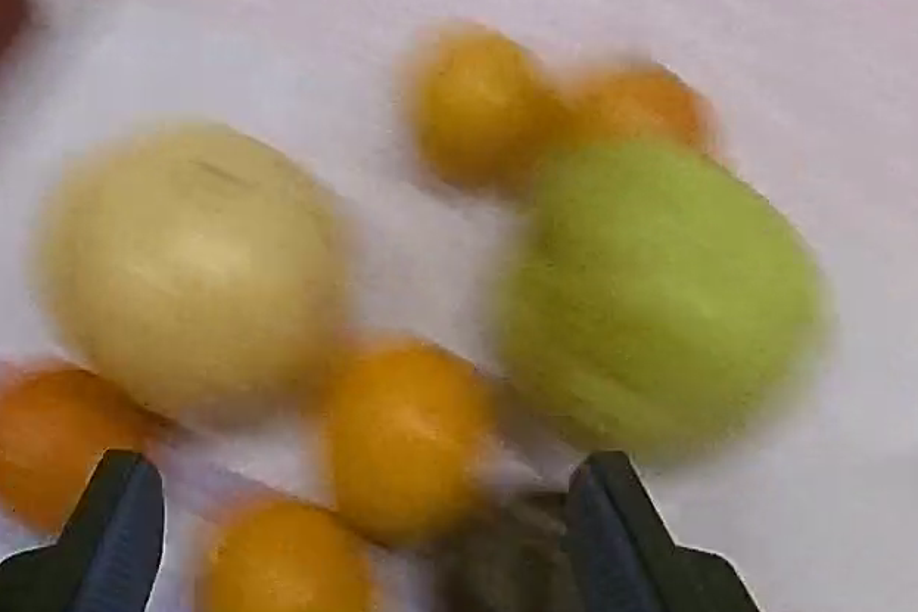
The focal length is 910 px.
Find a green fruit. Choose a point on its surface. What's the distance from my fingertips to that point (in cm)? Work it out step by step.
Where the fingertips would meet: at (371, 486), depth: about 12.9 cm
Green fruit: at (659, 298), depth: about 14.7 cm
Ahead = object depth - fingertip depth = 14.7 - 12.9 = 1.8 cm
Right of the fingertips: about 4.9 cm
Down from the fingertips: about -2.6 cm
Straight-line distance = sqrt(ahead^2 + right^2 + down^2) = sqrt(1.8^2 + 4.9^2 + (-2.6)^2) = 5.8 cm
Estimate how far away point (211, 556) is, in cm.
15.9
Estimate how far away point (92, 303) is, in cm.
16.7
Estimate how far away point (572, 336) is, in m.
0.156
